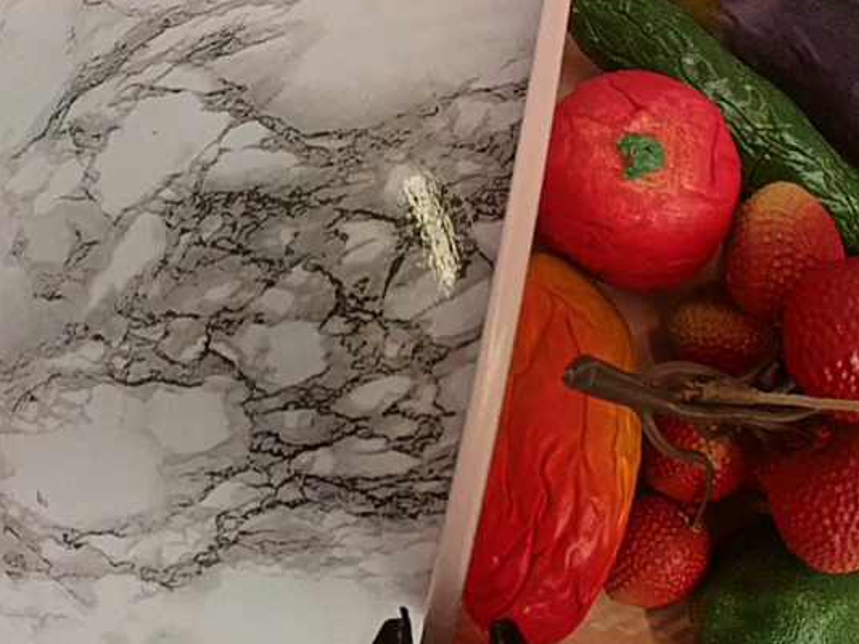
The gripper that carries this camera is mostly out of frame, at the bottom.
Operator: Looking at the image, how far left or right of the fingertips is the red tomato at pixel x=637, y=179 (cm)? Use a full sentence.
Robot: The side-to-side move that centers the gripper on the red tomato at pixel x=637, y=179 is 4.6 cm to the right.
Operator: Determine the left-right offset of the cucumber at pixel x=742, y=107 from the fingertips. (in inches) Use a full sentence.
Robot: Lining my fingers up with the cucumber at pixel x=742, y=107 takes a sideways move of 3.5 in to the right.
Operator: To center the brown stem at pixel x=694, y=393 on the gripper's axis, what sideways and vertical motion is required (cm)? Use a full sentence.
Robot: Aligning the claw with the brown stem at pixel x=694, y=393 in the tool frame takes 6.4 cm to the right and 2.4 cm up.
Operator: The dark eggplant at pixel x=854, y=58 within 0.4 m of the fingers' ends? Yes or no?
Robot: Yes.
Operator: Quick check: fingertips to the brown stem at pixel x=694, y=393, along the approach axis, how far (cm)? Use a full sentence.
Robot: The axial distance from the jaws to the brown stem at pixel x=694, y=393 is 5.4 cm.
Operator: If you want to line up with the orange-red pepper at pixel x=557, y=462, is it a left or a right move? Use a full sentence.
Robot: To bring the tool in line with the orange-red pepper at pixel x=557, y=462, nudge it right.
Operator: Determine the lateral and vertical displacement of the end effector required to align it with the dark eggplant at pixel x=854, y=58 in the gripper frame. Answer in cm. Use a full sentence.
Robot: To line the gripper up with the dark eggplant at pixel x=854, y=58 in its own frame, it should move 13.3 cm to the right and 12.5 cm up.
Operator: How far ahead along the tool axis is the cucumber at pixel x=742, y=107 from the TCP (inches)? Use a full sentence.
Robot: The approach-axis offset between the TCP and the cucumber at pixel x=742, y=107 is 3.7 in.
